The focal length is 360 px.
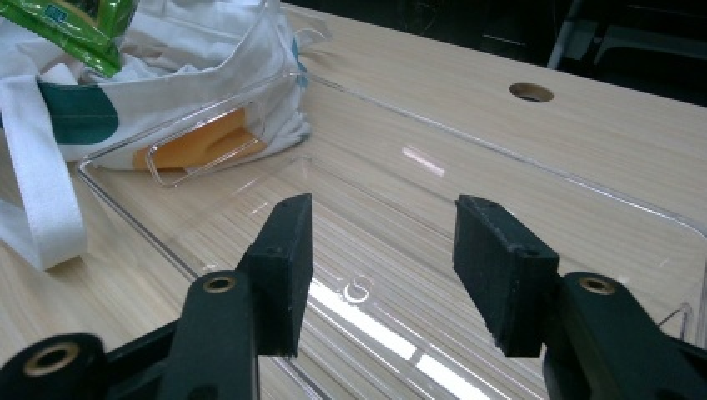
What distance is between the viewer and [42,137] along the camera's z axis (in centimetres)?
22.5

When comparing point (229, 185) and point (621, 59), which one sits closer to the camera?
point (229, 185)

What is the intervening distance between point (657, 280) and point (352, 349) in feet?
0.644

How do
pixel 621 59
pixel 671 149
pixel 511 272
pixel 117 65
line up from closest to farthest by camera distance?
pixel 511 272 → pixel 117 65 → pixel 671 149 → pixel 621 59

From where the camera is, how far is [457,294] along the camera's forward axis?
21.6cm

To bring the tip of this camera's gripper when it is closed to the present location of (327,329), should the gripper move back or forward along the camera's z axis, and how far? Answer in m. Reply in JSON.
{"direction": "forward", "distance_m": 0.087}

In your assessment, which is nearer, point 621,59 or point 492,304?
point 492,304

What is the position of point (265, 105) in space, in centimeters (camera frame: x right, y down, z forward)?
(-6.8, -7.3, 28.3)

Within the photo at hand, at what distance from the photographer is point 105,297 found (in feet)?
0.700

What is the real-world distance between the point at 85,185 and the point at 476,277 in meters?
0.316

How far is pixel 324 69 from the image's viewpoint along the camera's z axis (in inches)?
17.96

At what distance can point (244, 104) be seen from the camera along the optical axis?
264 mm

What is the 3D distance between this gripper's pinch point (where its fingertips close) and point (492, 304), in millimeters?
42

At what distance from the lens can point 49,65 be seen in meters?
0.360

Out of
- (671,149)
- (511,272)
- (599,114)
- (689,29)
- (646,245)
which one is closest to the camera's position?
(511,272)

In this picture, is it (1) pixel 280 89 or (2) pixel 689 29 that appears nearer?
(1) pixel 280 89

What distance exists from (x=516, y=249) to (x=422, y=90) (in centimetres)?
36.8

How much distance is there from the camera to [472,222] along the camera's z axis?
9.0 centimetres

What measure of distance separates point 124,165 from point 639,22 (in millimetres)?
1505

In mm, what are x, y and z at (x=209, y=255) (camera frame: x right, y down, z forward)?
(-94, 37, 237)

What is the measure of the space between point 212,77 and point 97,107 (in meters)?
0.080

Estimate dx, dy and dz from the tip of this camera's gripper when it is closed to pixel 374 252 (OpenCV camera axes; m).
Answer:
(0.005, 0.028, 0.128)

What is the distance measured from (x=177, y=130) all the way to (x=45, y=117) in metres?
0.079

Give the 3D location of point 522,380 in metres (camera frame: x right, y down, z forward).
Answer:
(0.084, 0.090, 0.179)

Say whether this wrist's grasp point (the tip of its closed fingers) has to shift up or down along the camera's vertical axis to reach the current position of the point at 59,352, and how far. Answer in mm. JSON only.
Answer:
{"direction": "down", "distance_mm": 16}

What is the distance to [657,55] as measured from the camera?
1.062 metres

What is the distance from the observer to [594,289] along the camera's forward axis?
0.067 metres
